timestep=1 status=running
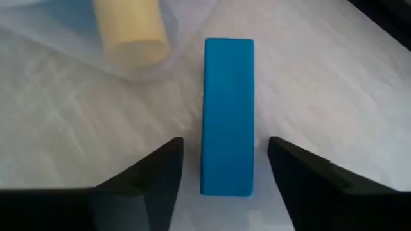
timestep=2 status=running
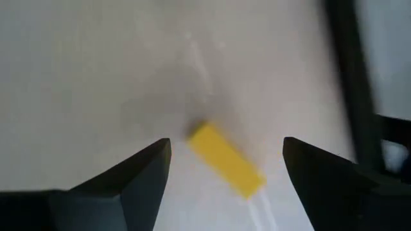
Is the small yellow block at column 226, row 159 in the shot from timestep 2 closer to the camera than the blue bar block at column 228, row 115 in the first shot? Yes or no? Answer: no
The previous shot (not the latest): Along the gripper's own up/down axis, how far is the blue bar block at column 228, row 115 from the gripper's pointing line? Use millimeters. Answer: up 23 mm
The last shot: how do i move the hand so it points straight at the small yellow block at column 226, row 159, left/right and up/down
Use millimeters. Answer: right 7 mm and down 40 mm
